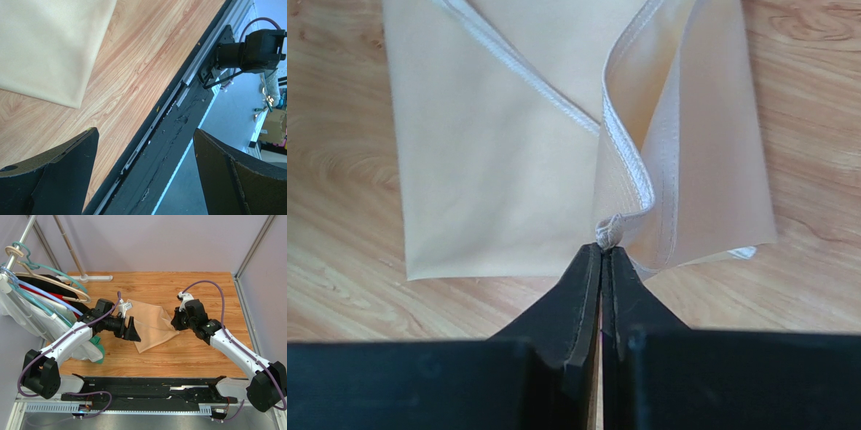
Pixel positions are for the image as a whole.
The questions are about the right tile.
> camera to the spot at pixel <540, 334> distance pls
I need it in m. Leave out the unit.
0.081
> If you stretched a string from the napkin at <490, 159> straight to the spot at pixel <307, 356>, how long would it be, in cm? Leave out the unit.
30.1
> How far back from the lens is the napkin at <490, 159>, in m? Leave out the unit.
0.329
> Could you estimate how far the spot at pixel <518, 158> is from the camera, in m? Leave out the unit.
0.322
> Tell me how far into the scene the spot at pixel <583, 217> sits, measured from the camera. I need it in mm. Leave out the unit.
308
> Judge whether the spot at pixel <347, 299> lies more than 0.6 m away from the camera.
no
